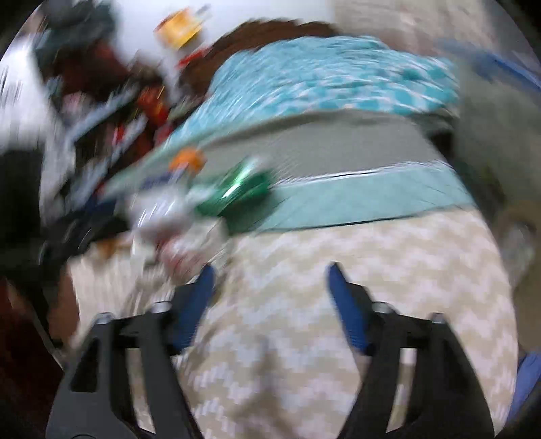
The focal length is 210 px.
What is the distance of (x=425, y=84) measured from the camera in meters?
0.356

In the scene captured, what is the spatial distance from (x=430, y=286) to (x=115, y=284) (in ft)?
1.266

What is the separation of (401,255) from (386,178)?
11.0 centimetres

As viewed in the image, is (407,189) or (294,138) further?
(294,138)

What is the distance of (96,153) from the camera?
1065 millimetres

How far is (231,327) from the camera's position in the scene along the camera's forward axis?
0.161 meters

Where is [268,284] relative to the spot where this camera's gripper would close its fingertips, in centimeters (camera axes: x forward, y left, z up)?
(5.2, 0.3, -2.4)

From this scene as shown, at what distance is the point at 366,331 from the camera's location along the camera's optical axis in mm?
65

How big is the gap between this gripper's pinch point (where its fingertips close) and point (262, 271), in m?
0.066

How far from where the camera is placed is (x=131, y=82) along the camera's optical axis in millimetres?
1374

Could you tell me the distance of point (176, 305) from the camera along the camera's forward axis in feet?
0.252

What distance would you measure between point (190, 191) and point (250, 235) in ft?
0.287

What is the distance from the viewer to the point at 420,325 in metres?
0.061

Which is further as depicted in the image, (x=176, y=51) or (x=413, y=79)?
(x=176, y=51)

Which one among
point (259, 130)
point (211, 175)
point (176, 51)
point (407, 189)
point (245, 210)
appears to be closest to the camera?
point (407, 189)

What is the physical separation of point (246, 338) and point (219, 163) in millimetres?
328

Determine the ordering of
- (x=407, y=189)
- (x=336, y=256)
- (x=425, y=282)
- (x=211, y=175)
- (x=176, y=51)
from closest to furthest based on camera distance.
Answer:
(x=425, y=282), (x=336, y=256), (x=407, y=189), (x=211, y=175), (x=176, y=51)

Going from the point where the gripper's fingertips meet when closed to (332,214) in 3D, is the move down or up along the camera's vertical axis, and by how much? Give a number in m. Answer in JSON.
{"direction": "up", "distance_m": 0.039}

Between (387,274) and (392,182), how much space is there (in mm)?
121

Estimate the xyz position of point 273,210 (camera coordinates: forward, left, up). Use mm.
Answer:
(248, -4, 8)

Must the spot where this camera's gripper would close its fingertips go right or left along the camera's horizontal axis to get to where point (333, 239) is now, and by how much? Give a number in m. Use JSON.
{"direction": "right", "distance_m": 0.060}

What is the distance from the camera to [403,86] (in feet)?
1.301

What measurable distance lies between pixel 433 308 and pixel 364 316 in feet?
0.335

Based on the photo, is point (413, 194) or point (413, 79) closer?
point (413, 194)

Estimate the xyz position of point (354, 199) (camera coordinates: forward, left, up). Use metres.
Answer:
(0.220, -0.094, 0.020)

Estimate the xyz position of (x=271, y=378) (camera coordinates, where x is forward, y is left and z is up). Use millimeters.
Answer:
(122, -1, -121)

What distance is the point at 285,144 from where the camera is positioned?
1.198ft
